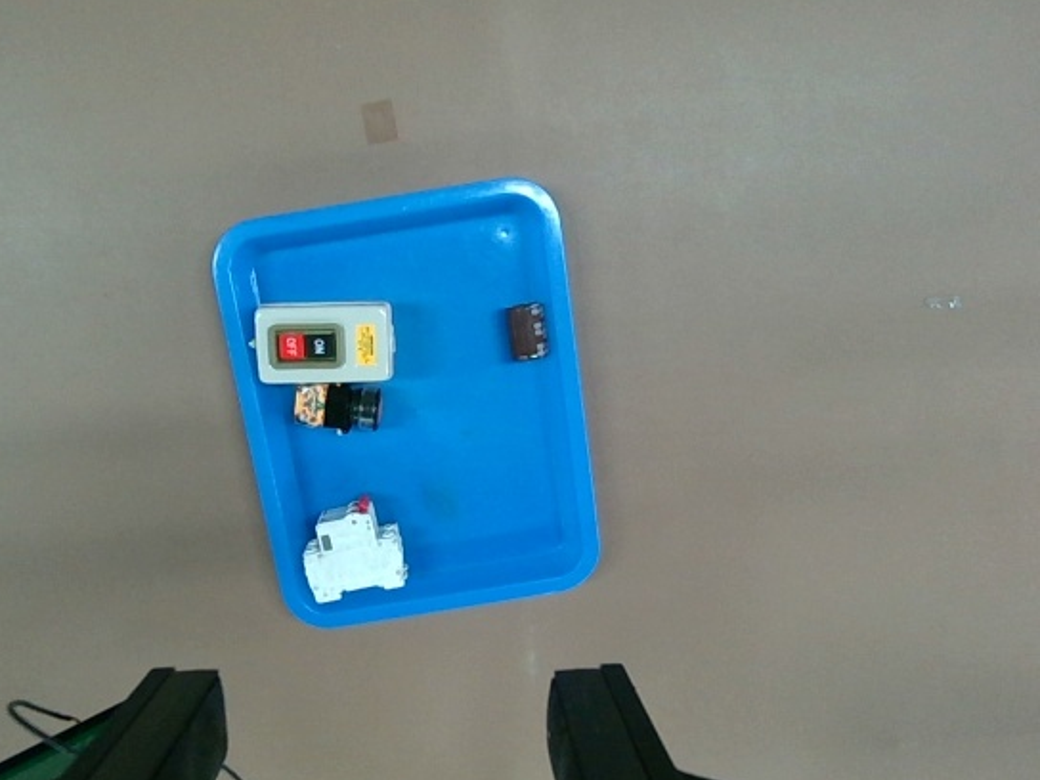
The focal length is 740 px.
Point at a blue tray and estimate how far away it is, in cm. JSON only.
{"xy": [476, 457], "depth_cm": 61.8}
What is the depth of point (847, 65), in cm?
56.0
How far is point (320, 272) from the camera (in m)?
0.58
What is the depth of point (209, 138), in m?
0.56
